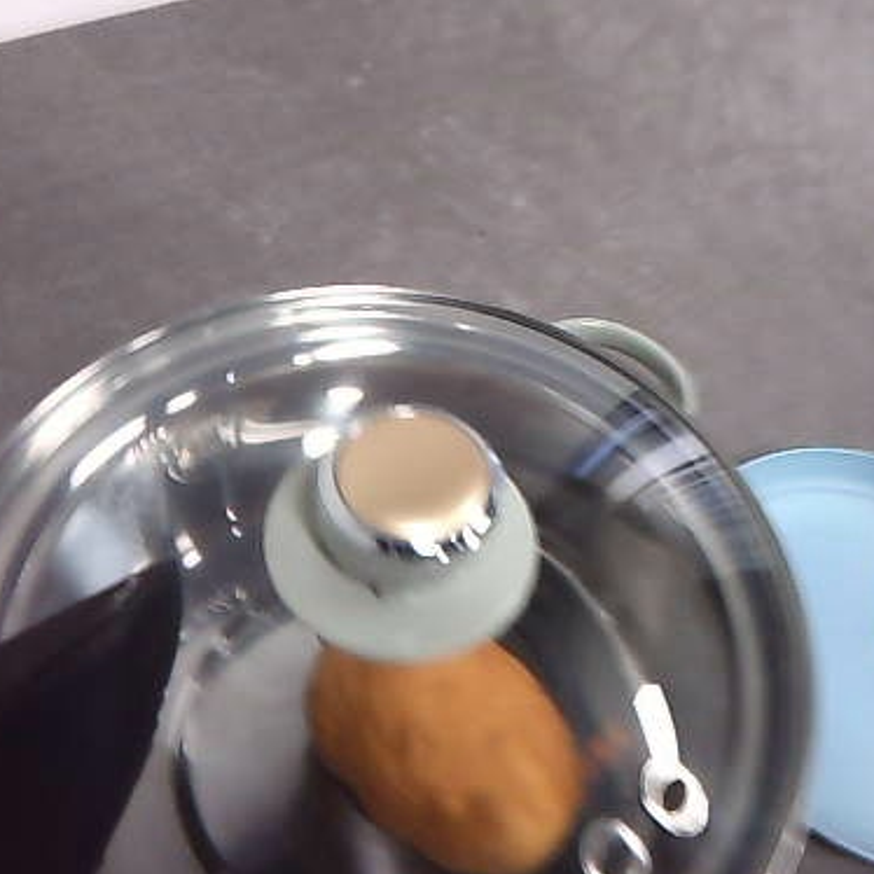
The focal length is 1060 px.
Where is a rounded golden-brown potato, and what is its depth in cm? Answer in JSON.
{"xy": [456, 753], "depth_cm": 31.2}
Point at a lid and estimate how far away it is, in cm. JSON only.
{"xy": [389, 480], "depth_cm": 26.3}
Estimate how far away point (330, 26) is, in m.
0.746
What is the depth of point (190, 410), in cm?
34.0
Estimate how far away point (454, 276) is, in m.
0.597
